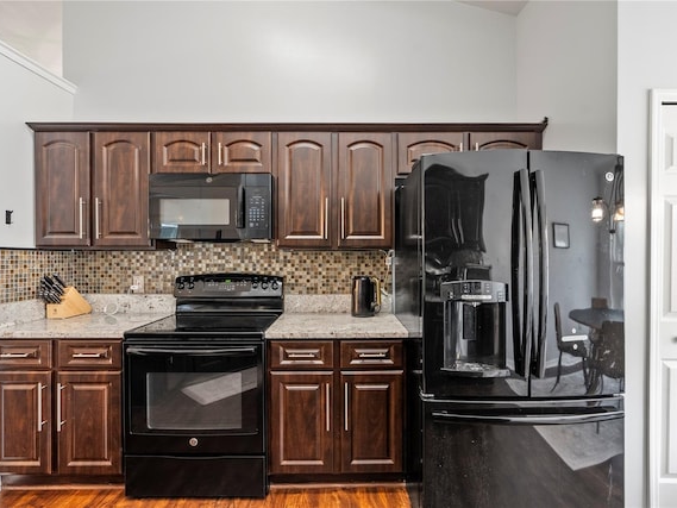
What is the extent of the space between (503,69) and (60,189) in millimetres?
3182

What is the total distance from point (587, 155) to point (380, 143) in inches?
51.2

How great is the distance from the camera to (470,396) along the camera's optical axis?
2.00 metres

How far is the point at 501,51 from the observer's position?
3.25 metres

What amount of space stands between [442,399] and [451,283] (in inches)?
20.9

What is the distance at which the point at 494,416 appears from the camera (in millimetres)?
1949

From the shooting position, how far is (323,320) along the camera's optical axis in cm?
280

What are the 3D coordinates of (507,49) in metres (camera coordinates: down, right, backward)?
(-1.50, 1.24, -3.24)

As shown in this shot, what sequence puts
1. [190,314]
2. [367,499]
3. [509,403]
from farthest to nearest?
[190,314] > [367,499] > [509,403]

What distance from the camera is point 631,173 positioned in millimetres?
2081

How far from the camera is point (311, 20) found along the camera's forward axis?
3252 mm

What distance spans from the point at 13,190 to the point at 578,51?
11.0ft

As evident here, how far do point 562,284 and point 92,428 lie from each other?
256 centimetres

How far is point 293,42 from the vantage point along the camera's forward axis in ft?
10.7

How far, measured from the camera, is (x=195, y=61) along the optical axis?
326cm

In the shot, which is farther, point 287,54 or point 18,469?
point 287,54

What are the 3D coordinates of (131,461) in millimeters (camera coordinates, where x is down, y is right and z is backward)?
(1132, -1131, -2450)

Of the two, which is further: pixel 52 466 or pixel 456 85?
pixel 456 85

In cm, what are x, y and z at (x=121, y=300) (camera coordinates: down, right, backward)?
(33, -155, -322)

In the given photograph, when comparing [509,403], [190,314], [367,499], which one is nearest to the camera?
[509,403]

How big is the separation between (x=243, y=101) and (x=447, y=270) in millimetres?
2110

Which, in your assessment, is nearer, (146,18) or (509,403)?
(509,403)

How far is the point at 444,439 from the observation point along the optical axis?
6.52ft
